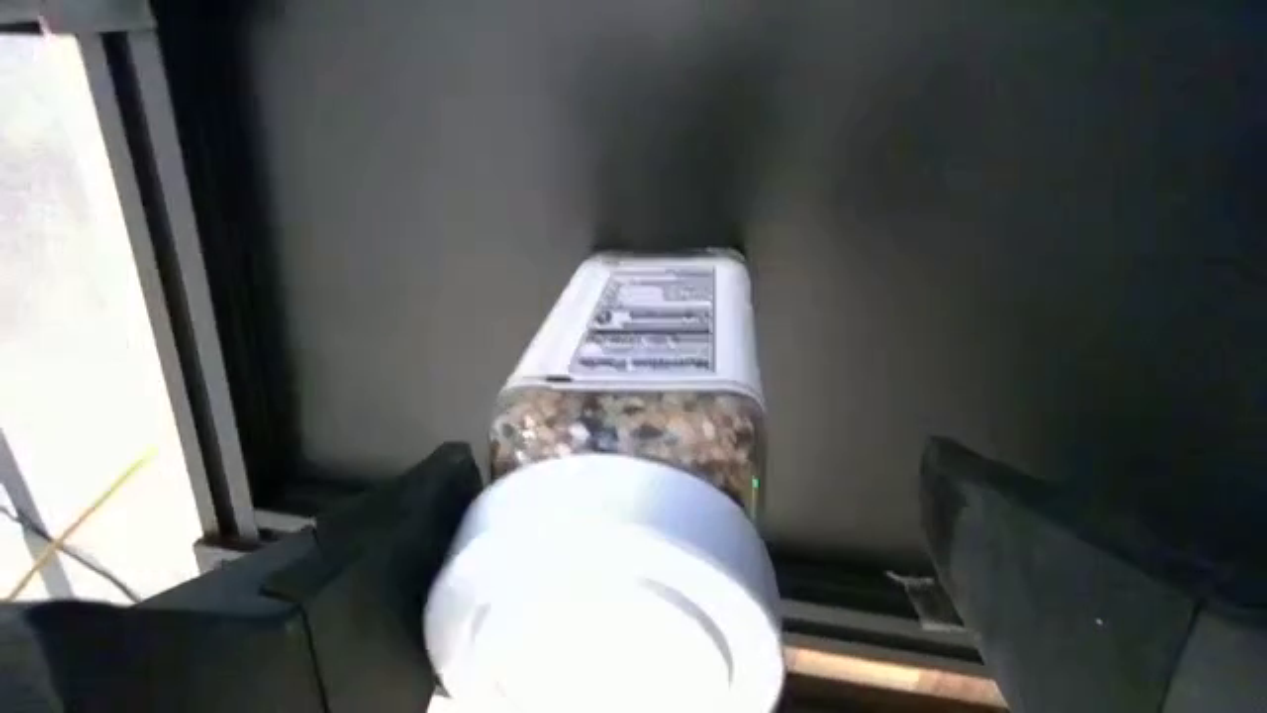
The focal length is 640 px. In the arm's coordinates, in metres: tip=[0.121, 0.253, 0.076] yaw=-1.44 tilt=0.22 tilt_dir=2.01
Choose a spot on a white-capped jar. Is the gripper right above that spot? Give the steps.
White-capped jar: at (626, 464)
Going straight down, the gripper lands at: (698, 476)
Gap right in the picture ≈ -0.006 m
Gap up in the picture ≈ 0.019 m
Picture right, in the arm's axes = (cos(yaw), sin(yaw)) = (cos(-1.44), sin(-1.44)) = (0.130, -0.991)
Picture up, in the arm's axes = (-sin(yaw), cos(yaw)) = (0.991, 0.130)
Move = gap right × picture right + gap up × picture up = -0.006 × (0.130, -0.991) + 0.019 × (0.991, 0.130) = (0.018, 0.008) m
Goal = tip + move = (0.121, 0.253) + (0.018, 0.008) = (0.139, 0.261) m
Distance to move = √(0.018² + 0.008²) = 0.01970 m
Lined up (within 0.02 m)? 0.01970 < 0.02, so yes
